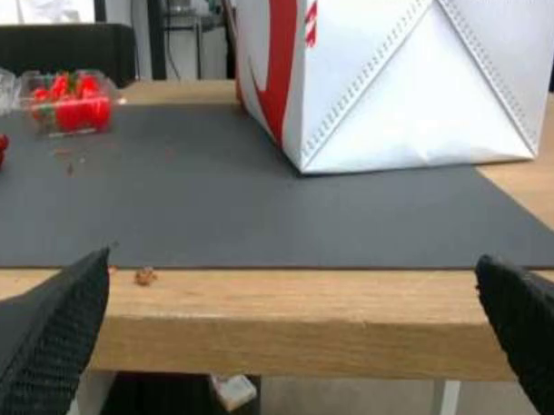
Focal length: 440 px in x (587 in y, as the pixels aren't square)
Compute the depth of the surface at column 259, row 345 in camera coordinates. Measure in centimetres. Tell me briefly. -> The surface at column 259, row 345 sits about 17.7 cm away.
Need to know the nearer one: the surface at column 491, row 334 or the surface at column 185, row 225. Tell me briefly. -> The surface at column 491, row 334.
The surface at column 508, row 41 is how far from the surface at column 122, row 403? Measure in centimetres. Tell me briefly. -> They're about 119.7 cm apart.
